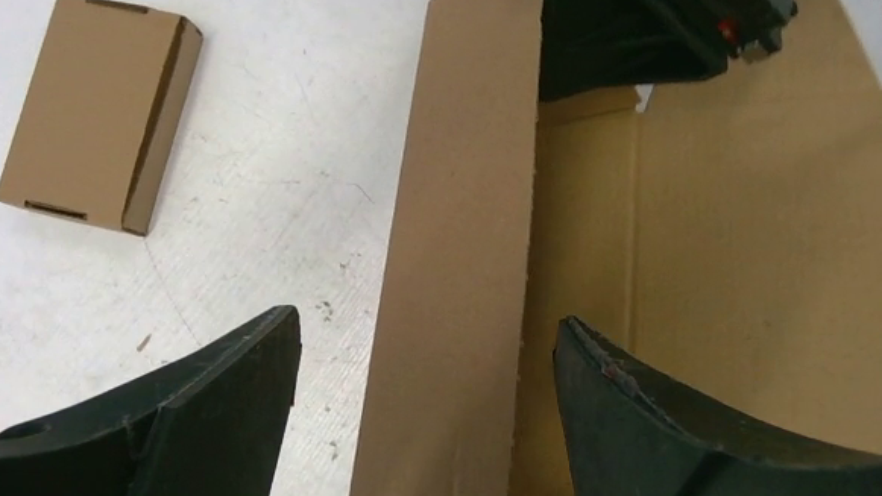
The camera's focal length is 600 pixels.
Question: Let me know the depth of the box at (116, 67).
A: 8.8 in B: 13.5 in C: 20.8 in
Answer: B: 13.5 in

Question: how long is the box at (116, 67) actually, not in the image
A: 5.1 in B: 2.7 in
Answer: A: 5.1 in

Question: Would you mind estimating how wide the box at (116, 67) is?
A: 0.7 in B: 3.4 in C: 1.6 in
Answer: B: 3.4 in

